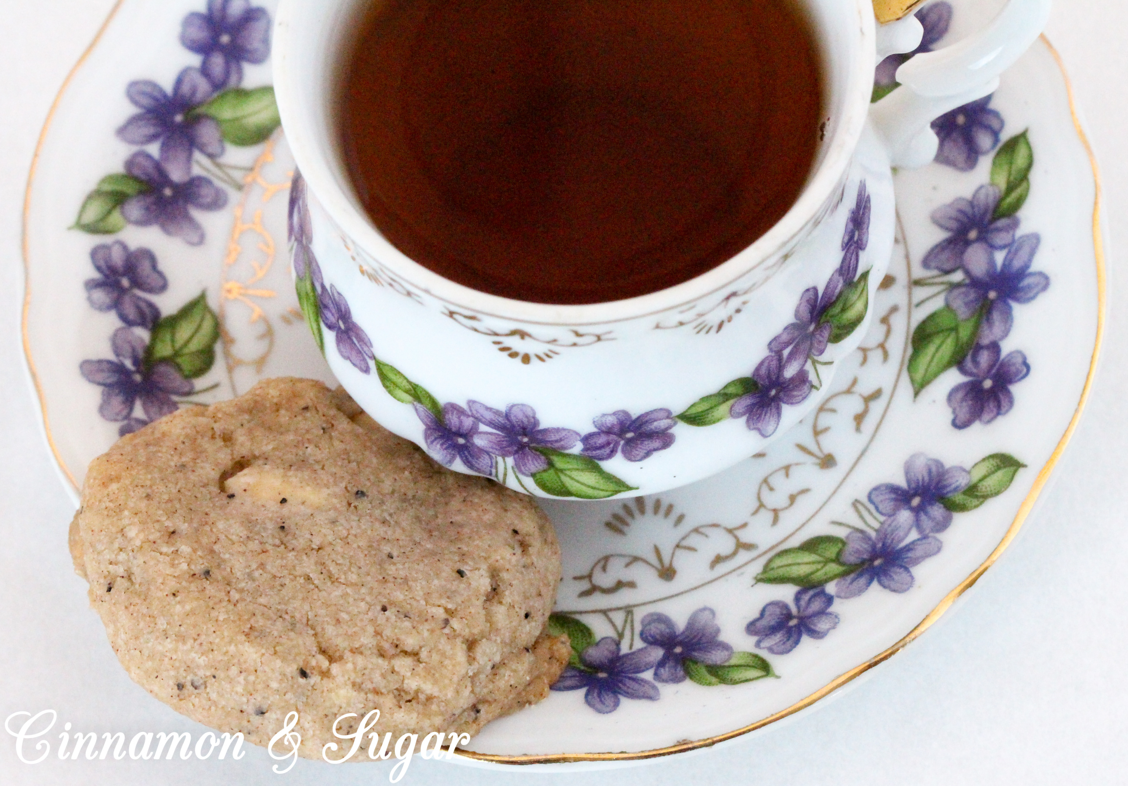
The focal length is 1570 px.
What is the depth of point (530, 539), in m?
0.206
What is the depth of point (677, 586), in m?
0.222
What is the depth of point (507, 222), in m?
0.201
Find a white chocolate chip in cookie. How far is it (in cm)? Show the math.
Position in the image: (275, 487)
Edges: (224, 480), (328, 498)
Apparent size = √((328 - 224)² + (498 - 480)²) = 106 px
True size ≈ 1.4 cm
Depth = focal length · true size / apparent size = 1570 · 1.4 / 106 = 20.7 cm
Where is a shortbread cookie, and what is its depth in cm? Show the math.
Position in the image: (313, 572)
Edges: (77, 514), (564, 639)
Apparent size = √((564 - 77)² + (639 - 514)²) = 503 px
True size ≈ 6.4 cm
Depth = focal length · true size / apparent size = 1570 · 6.4 / 503 = 20.0 cm
